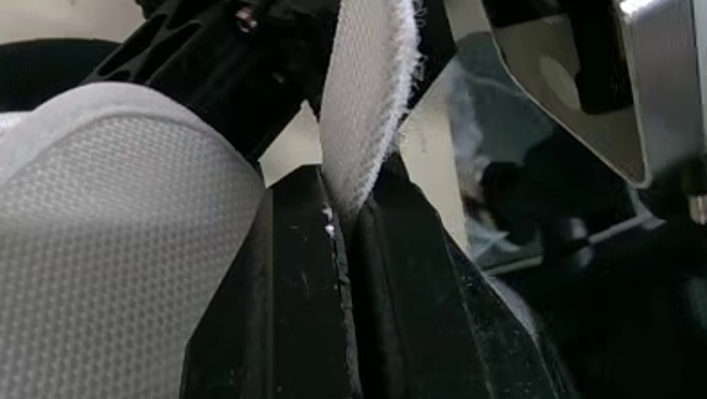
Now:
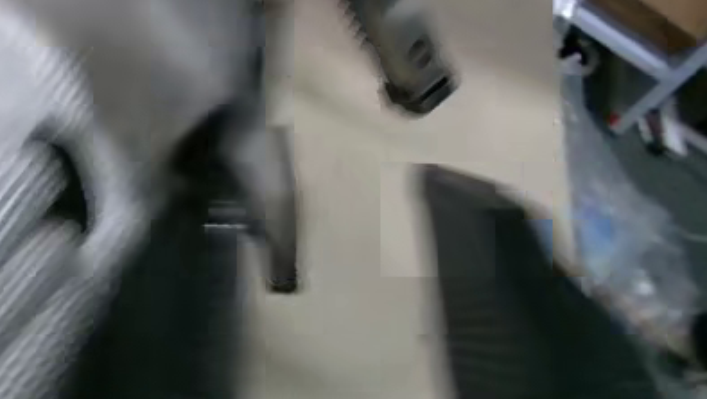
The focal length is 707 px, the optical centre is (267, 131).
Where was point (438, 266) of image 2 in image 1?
on the gripper
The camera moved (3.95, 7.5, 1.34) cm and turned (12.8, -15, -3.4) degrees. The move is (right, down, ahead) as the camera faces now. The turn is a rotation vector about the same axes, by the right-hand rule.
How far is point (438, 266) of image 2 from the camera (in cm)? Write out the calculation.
Same point in image 1: it moves with the camera, so can't triangulate
Estimated depth ≈ 8.7 cm
